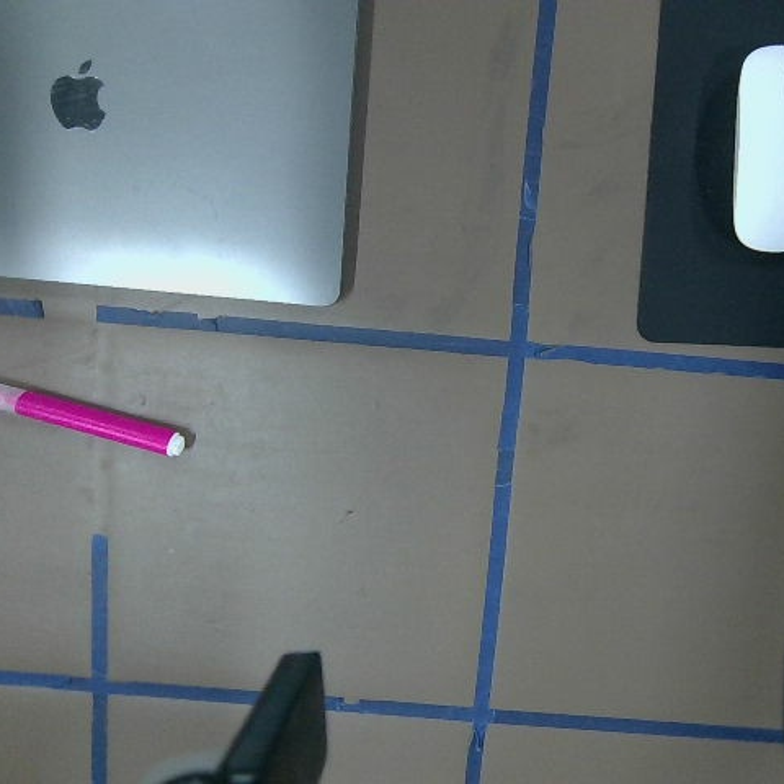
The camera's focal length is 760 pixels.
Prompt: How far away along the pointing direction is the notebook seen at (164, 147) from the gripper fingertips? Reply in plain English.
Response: About 11.4 inches, forward only.

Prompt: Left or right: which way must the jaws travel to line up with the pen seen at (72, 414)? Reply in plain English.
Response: I'd say left.

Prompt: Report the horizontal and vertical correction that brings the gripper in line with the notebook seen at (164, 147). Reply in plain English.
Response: Roughly 7.9 inches to the left and 6.5 inches up.

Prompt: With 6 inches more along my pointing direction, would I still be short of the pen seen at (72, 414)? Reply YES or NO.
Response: YES

